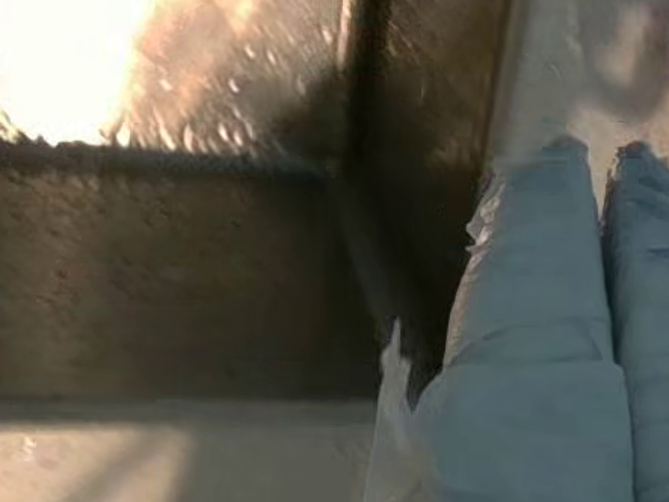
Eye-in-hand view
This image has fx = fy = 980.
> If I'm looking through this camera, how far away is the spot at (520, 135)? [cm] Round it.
31 centimeters
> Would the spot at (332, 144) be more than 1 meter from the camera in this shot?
no
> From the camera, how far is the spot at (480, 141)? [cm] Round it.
32 centimeters
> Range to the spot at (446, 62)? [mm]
361 millimeters
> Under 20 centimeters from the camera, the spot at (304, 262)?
no
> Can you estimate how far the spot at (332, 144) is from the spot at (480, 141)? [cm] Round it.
21 centimeters
